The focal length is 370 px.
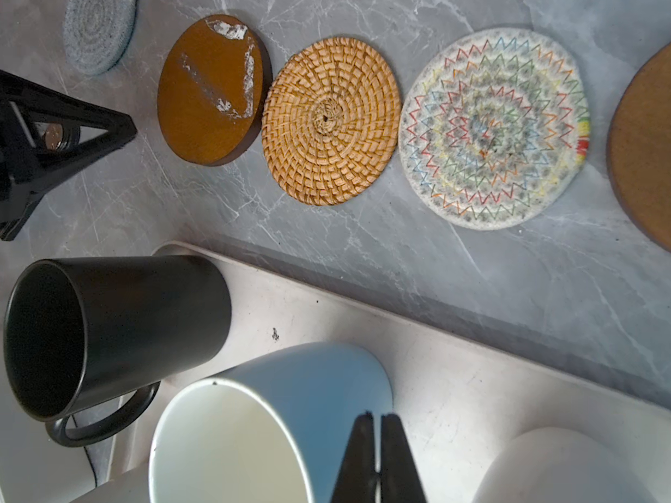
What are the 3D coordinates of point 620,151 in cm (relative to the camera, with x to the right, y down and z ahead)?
(13.8, -4.5, 15.8)

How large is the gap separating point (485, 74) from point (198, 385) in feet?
0.664

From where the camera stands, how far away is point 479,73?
19.5 cm

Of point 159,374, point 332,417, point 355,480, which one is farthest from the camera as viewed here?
point 159,374

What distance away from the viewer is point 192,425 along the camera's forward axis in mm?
177

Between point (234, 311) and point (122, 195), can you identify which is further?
point (122, 195)

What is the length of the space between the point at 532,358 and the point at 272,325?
0.563 ft

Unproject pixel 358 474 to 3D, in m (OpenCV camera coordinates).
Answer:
(0.005, 0.041, 0.075)

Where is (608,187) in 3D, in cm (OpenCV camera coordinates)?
(14.0, -3.1, 17.0)

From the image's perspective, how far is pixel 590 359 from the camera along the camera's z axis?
17.7cm

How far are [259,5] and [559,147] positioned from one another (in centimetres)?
24.1

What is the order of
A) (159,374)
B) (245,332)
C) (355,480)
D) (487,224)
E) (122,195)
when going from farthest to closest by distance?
1. (122,195)
2. (245,332)
3. (159,374)
4. (487,224)
5. (355,480)

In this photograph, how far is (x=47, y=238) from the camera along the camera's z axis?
0.420 m

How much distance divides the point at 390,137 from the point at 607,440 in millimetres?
191

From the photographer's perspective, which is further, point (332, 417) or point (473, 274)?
point (473, 274)

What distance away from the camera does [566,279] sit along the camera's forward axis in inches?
7.12

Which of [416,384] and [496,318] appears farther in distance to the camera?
[416,384]

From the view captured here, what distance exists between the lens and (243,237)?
11.43 inches

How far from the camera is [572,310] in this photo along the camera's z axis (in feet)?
0.590

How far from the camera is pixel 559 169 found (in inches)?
6.86

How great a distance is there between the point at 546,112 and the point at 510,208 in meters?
0.051

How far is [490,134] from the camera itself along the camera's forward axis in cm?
19.2

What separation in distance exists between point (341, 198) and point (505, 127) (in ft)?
0.355
